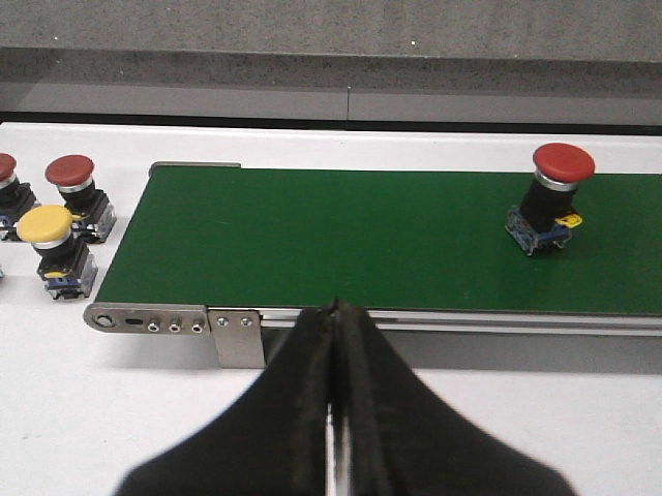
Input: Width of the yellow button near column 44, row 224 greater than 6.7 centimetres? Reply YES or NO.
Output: NO
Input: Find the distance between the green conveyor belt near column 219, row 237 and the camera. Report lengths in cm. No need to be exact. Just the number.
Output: 38
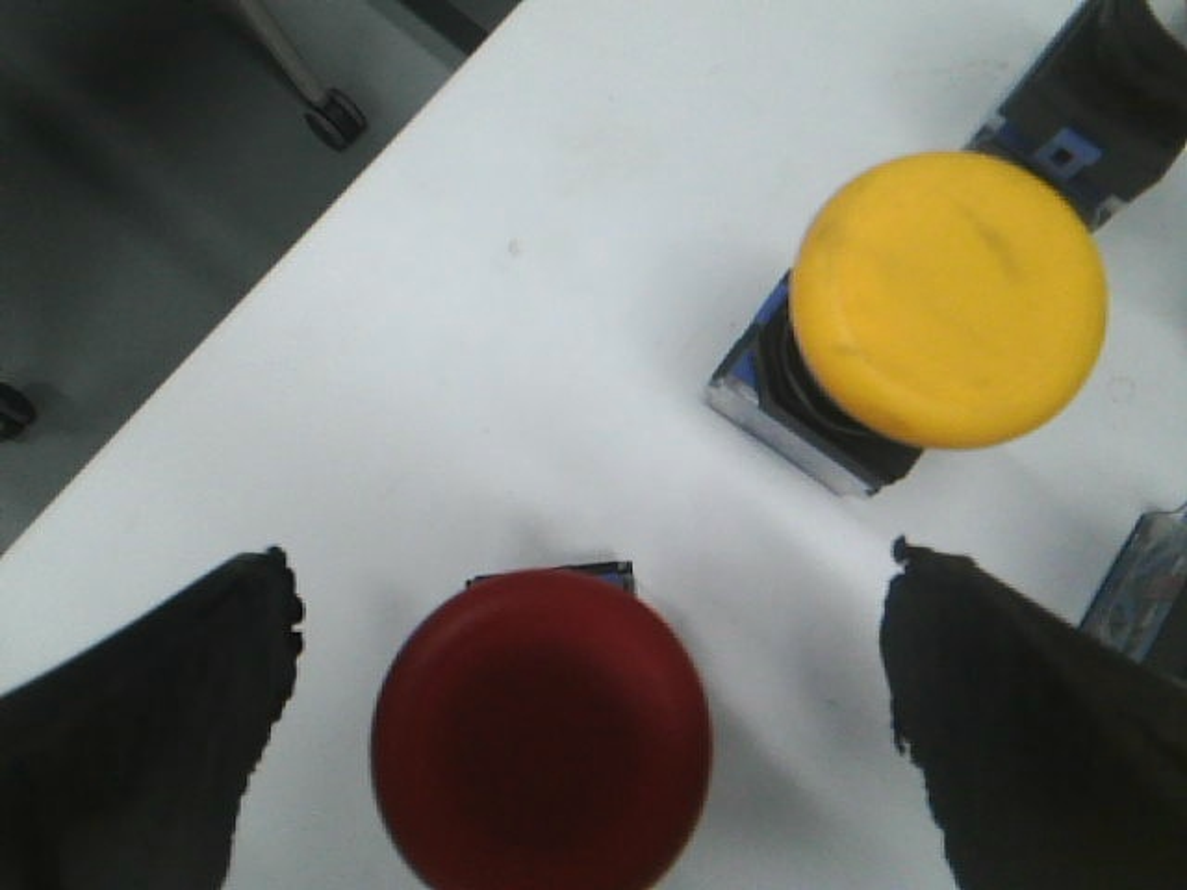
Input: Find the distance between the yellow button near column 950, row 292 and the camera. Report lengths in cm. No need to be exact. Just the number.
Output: 11
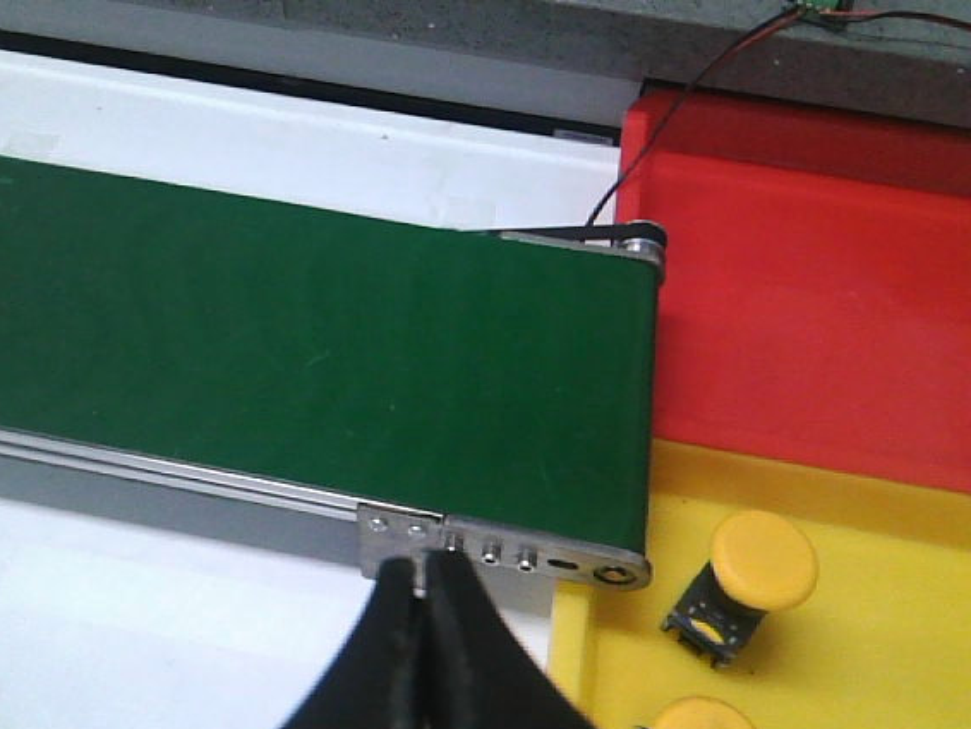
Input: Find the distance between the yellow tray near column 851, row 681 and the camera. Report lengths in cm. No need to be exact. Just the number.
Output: 36
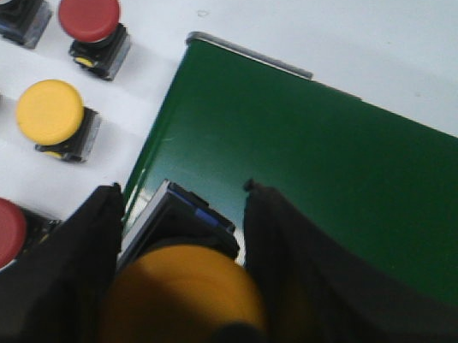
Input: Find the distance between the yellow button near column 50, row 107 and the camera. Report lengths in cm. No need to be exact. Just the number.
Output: 24
